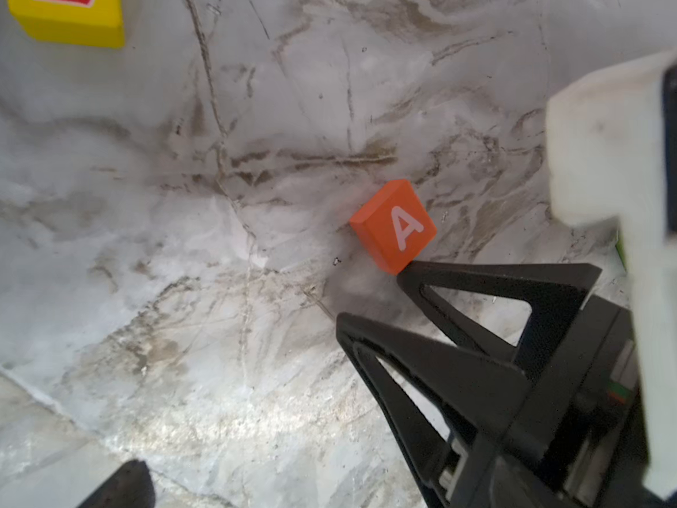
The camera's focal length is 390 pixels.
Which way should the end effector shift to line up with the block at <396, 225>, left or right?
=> right
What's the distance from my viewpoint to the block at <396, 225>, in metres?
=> about 0.172 m
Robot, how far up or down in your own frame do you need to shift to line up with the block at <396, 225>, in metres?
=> 0.022 m up
